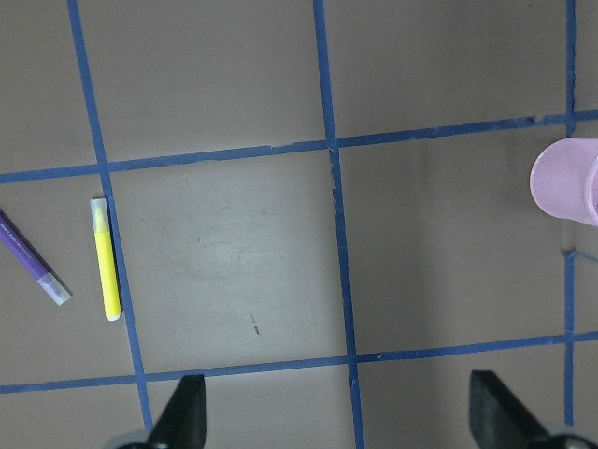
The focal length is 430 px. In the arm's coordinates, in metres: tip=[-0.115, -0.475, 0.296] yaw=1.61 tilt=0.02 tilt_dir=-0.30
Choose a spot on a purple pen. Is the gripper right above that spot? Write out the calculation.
Purple pen: at (9, 236)
Going straight down, the gripper lands at: (317, 241)
Offset right in the image ≈ -0.326 m
Offset up in the image ≈ 0.015 m
Image right, in the arm's axes = (cos(yaw), sin(yaw)) = (cos(1.61), sin(1.61)) = (-0.039, 0.999)
Image up, in the arm's axes = (-sin(yaw), cos(yaw)) = (-0.999, -0.039)
Move = offset right · image right + offset up · image up = -0.326 · (-0.039, 0.999) + 0.015 · (-0.999, -0.039) = (-0.002, -0.326) m
Target = tip + move = (-0.115, -0.475) + (-0.002, -0.326) = (-0.117, -0.801) m
Length of the move = √((-0.002)² + (-0.326)²) = 0.326 m
Lined up (within 0.02 m)? 0.326 ≥ 0.02, so no
